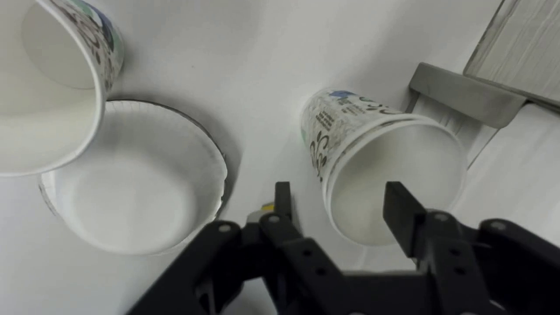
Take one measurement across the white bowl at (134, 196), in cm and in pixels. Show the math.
Physical size: about 12.8 cm
Edges: (87, 242), (195, 122)
Size in the image = sqrt((195 - 87)^2 + (242 - 122)^2) = 161 px
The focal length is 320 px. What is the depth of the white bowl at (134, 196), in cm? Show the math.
Distance from the camera = focal length * physical size / size in the image = 320 * 12.8 / 161 = 25.4 cm
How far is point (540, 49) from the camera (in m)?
0.244
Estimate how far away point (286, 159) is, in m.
0.309
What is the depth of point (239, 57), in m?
0.256
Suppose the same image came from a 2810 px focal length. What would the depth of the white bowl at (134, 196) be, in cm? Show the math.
Distance from the camera = focal length * physical size / size in the image = 2810 * 12.8 / 161 = 223.4 cm
